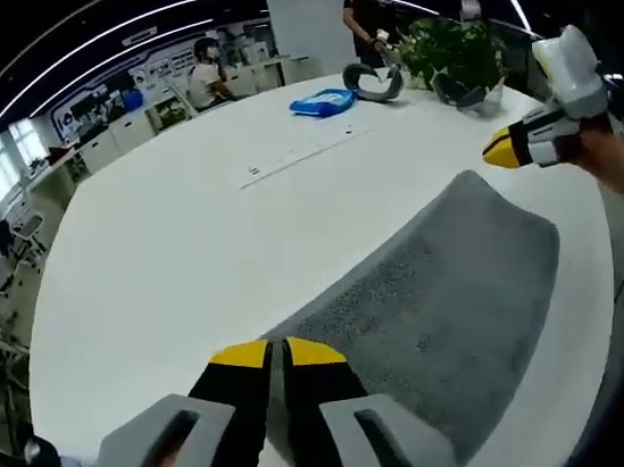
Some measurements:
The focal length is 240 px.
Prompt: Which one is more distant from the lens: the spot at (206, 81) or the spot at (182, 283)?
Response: the spot at (206, 81)

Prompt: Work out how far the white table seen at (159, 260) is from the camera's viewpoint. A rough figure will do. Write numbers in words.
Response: twenty-five centimetres

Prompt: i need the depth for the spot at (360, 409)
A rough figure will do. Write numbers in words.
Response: five centimetres

